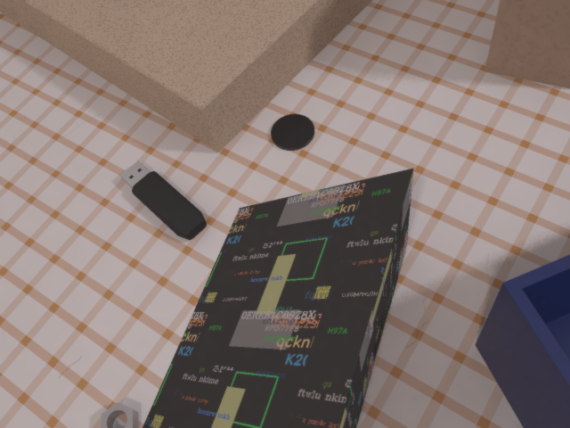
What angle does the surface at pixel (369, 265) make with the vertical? 53 deg
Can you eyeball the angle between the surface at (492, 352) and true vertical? 0 deg
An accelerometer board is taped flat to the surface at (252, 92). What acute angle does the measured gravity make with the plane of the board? 0 deg
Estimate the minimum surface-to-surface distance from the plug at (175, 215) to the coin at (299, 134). 5cm
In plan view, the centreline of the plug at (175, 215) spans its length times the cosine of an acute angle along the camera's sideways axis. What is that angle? 45 deg
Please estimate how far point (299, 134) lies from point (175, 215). 8cm
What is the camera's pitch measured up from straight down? 32 deg
